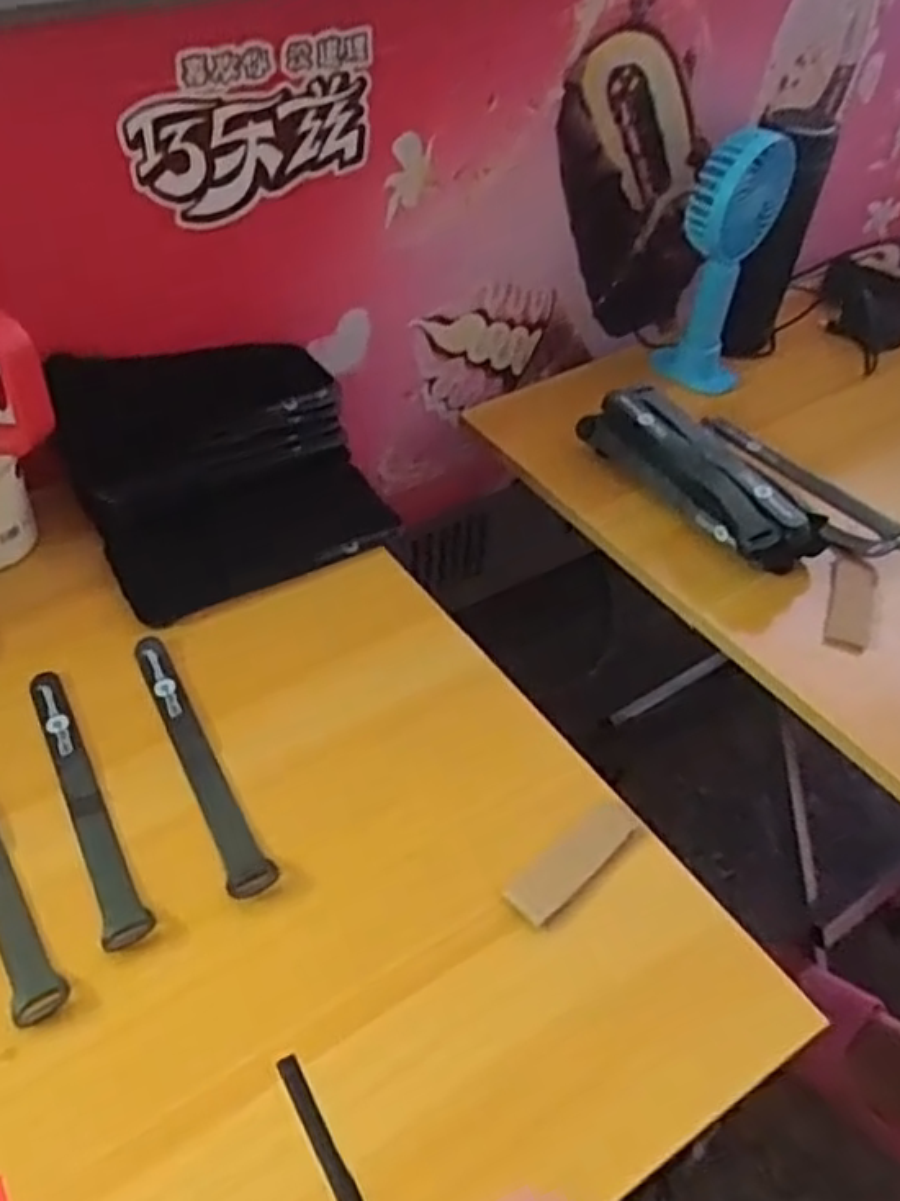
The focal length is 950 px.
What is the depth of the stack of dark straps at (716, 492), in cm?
74.3
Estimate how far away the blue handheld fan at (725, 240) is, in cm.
82.9
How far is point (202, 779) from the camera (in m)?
0.545
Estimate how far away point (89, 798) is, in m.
0.526
